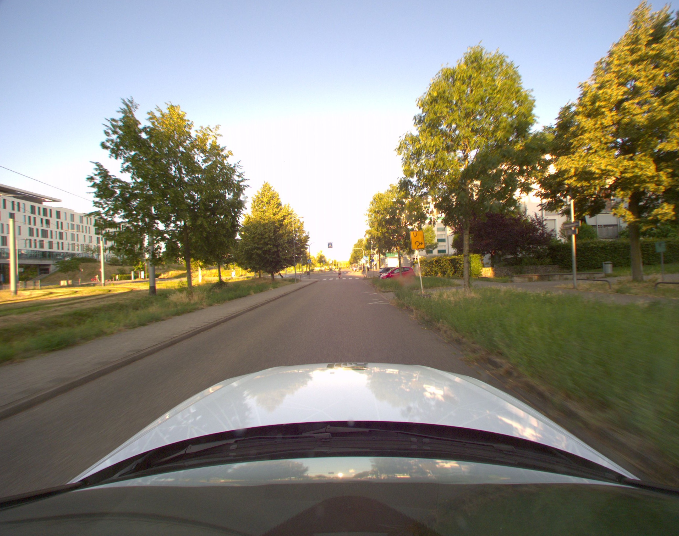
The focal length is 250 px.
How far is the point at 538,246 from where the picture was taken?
80.8ft

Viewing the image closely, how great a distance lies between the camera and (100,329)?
20.1 feet

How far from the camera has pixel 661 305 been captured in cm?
565

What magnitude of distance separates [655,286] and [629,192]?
3820mm

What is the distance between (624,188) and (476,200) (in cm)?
588

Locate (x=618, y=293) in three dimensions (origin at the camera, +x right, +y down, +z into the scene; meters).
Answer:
(9.68, 0.93, 8.96)

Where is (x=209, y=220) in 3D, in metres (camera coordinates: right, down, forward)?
(-5.78, -1.94, 10.91)

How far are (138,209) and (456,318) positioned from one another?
35.3 ft

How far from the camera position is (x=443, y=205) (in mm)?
9173

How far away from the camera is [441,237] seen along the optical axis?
6521 centimetres

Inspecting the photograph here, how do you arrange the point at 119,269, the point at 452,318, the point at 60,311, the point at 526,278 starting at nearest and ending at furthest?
1. the point at 452,318
2. the point at 60,311
3. the point at 526,278
4. the point at 119,269

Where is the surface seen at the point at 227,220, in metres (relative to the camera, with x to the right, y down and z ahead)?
(-4.93, -1.92, 10.75)

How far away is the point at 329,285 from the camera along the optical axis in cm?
2275

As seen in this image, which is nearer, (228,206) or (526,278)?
(228,206)

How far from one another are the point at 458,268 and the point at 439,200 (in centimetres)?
1503

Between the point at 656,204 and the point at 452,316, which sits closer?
the point at 452,316

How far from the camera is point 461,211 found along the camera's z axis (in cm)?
905

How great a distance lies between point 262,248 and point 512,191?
2417 centimetres

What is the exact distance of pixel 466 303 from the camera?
283 inches

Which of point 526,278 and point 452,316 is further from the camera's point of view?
point 526,278

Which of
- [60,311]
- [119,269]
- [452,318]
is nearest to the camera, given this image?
[452,318]

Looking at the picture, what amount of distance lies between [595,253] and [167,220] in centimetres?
2987

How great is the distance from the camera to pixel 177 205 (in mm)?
9653
